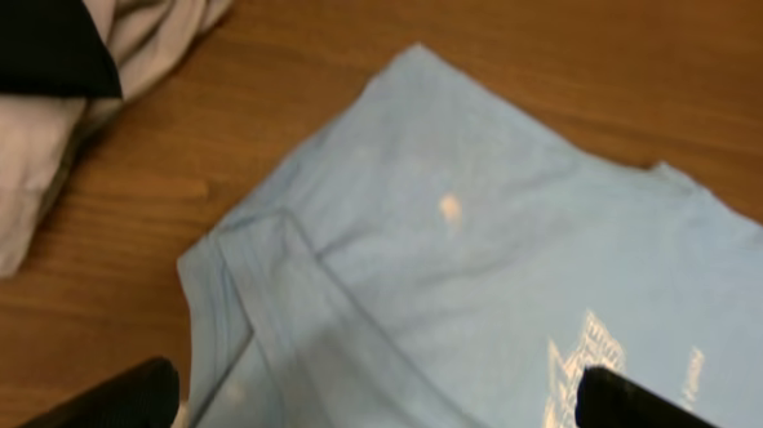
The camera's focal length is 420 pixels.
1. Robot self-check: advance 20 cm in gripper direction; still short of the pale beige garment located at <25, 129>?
No
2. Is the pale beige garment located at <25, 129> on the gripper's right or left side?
For the pale beige garment located at <25, 129>, it's left.
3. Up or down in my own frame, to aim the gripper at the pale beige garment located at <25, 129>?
To aim directly at the pale beige garment located at <25, 129>, the end effector must shift, in its own frame, up.
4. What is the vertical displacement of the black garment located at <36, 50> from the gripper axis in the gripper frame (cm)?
Jog 6.6 cm up.
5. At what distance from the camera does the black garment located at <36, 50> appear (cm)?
Roughly 13.5 cm.
